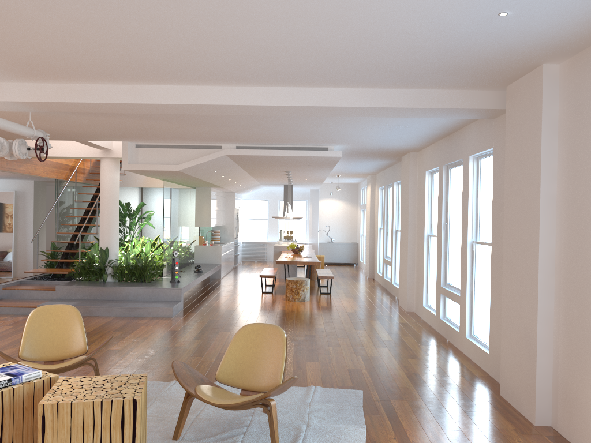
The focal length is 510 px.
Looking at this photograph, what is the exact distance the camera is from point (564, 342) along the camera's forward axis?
3.80 m

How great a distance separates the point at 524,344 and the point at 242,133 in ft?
14.4

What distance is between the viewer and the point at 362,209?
16.2m

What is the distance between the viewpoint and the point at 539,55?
3.73 metres

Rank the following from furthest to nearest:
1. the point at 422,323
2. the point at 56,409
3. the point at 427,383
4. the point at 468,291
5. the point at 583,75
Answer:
the point at 422,323 > the point at 468,291 > the point at 427,383 > the point at 583,75 > the point at 56,409

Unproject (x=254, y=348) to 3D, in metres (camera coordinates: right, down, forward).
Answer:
(-0.32, 0.99, 3.98)

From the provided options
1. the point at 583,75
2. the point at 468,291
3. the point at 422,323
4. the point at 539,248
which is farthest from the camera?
the point at 422,323

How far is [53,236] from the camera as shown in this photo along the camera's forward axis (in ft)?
44.7

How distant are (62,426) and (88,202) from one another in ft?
29.3

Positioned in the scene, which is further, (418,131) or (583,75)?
(418,131)

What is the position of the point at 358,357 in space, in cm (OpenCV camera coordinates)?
(71, 155, 580)

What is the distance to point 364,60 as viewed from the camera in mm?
3917

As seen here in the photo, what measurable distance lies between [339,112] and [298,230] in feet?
42.7

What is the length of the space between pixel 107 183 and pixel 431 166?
5.58m

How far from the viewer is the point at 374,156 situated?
9261mm

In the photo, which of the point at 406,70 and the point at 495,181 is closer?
the point at 406,70

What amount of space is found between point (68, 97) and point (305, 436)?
365 centimetres

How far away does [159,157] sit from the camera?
8072 mm

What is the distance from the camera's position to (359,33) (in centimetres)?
335

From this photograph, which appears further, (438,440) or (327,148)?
(327,148)

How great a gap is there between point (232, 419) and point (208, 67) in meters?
2.81

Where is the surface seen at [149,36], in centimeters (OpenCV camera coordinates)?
(-99, -126, 346)

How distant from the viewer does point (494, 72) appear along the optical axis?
4.18m
